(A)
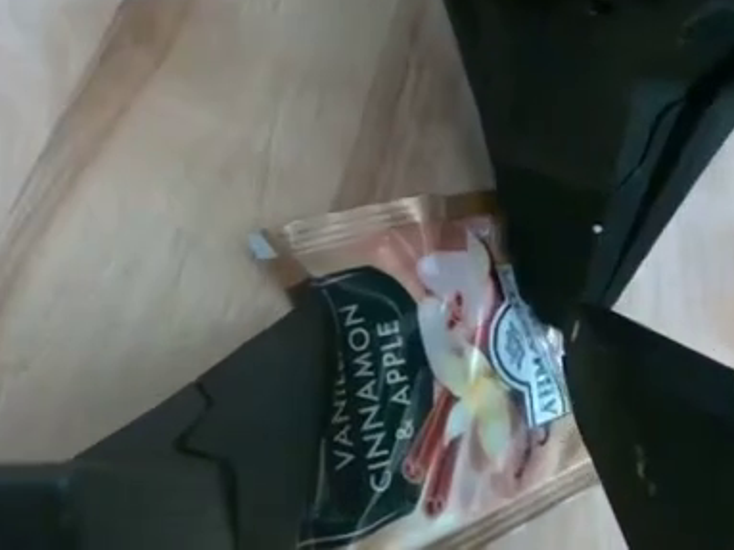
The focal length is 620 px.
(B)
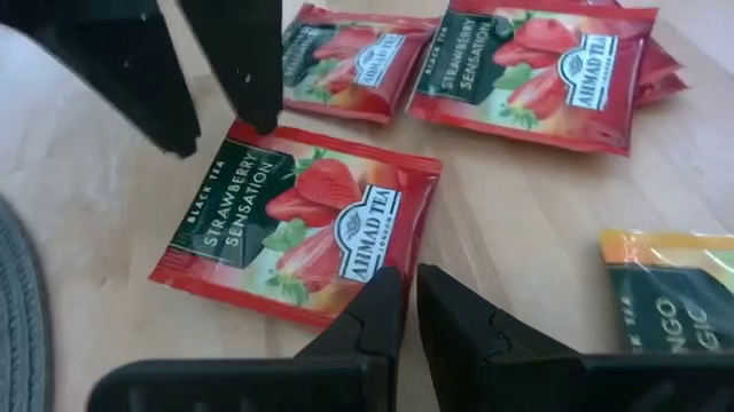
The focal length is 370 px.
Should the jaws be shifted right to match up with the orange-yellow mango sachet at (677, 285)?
yes
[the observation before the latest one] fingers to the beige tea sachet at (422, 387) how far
about 0.6 inches
